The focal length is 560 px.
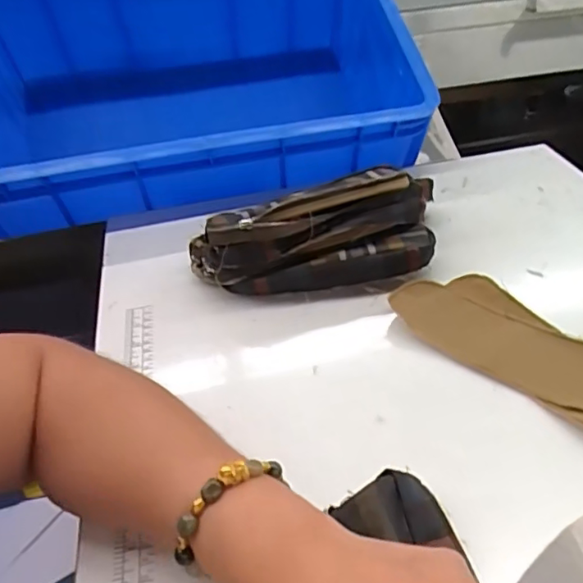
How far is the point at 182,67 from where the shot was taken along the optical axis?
88.8 centimetres

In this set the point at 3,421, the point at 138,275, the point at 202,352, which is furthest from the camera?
the point at 138,275

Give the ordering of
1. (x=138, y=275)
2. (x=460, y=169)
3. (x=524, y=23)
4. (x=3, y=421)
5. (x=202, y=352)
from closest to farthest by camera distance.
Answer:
(x=3, y=421), (x=202, y=352), (x=138, y=275), (x=460, y=169), (x=524, y=23)

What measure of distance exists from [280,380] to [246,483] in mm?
145

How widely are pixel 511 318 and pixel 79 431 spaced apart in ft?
1.083

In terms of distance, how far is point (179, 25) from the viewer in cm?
83.6

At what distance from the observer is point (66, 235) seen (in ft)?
2.109

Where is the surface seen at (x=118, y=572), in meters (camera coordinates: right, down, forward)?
(-0.098, 0.161, 0.327)

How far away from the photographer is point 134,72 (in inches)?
35.02

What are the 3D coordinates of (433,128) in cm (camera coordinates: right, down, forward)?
(21.1, -24.2, 82.8)

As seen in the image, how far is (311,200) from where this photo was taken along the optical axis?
48.5 cm

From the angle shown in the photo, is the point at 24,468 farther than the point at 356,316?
No

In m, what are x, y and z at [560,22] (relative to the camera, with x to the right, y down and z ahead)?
(0.468, -0.468, 0.959)

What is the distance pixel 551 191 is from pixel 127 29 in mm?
617

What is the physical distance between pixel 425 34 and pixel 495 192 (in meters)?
0.516

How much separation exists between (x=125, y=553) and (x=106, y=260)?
11.94 inches

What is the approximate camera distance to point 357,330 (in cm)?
45.7

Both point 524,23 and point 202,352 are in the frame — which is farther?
point 524,23

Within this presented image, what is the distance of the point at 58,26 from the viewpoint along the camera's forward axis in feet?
2.676

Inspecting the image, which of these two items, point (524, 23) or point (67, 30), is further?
point (524, 23)

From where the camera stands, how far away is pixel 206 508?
0.275 m

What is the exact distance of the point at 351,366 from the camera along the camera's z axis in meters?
0.430

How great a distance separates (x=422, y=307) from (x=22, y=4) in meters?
0.701
